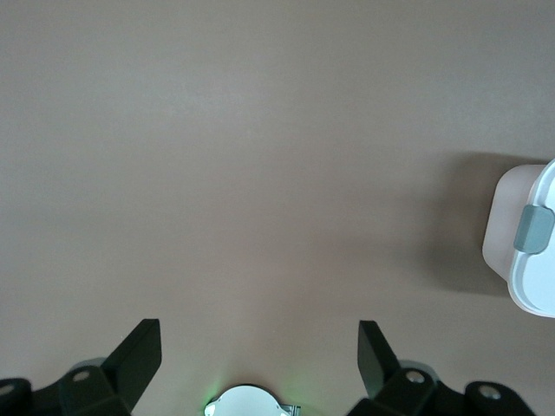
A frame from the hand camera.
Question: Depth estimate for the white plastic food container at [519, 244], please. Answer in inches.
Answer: 18.3 inches

